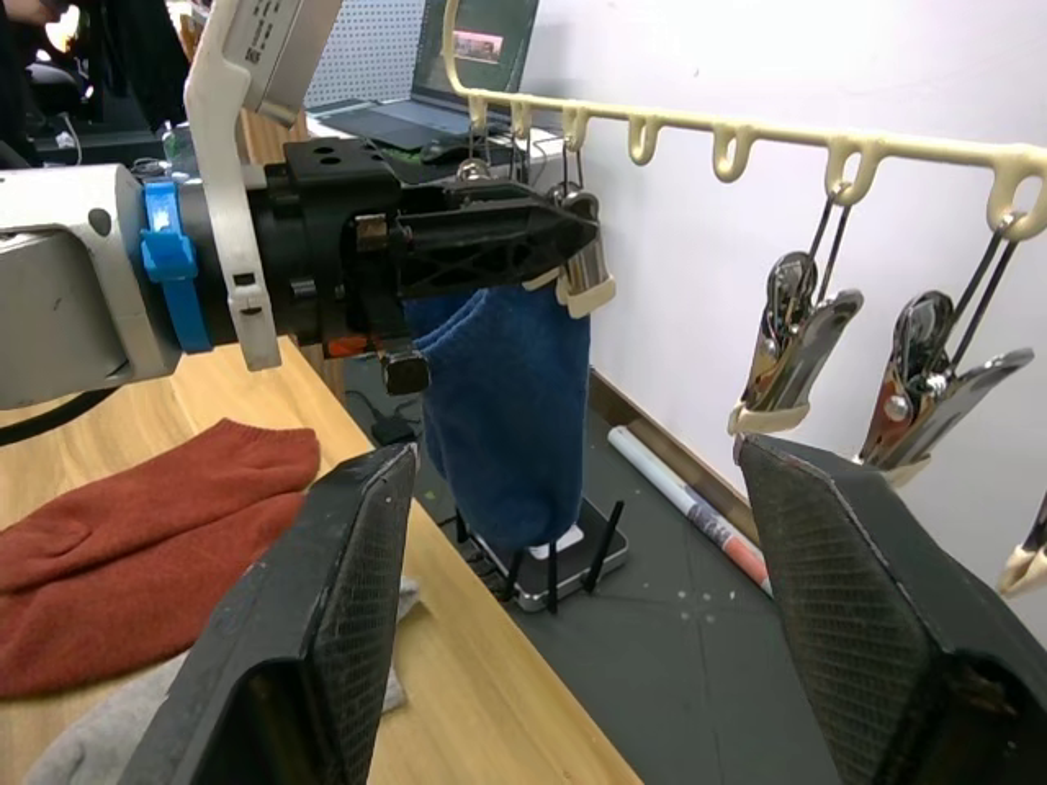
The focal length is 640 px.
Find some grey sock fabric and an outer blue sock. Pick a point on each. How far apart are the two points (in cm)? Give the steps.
Grey sock fabric: at (95, 744), depth ≈ 28.1 cm
Outer blue sock: at (507, 352), depth ≈ 28.1 cm
Offset in the image plane ≈ 25.2 cm
Depth offset = 28.1 - 28.1 = 0.0 cm
Distance = sqrt(offset in the image plane^2 + depth offset^2) = sqrt(25.2^2 + 0.0^2) = 25.2 cm
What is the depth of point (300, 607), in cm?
6.4
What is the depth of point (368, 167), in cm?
18.7
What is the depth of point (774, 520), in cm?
9.5
